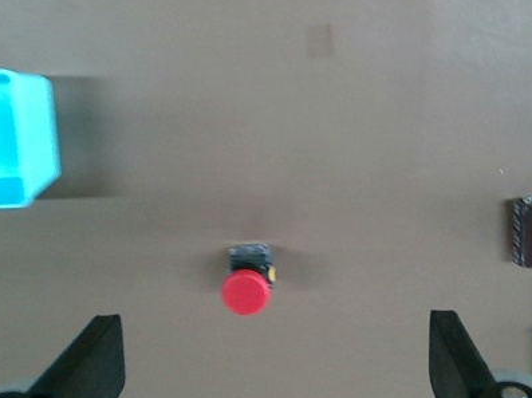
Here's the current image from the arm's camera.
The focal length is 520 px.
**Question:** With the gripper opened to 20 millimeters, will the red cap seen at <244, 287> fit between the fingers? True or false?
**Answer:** false

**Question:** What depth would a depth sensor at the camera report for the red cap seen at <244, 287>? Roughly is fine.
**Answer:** 421 millimeters

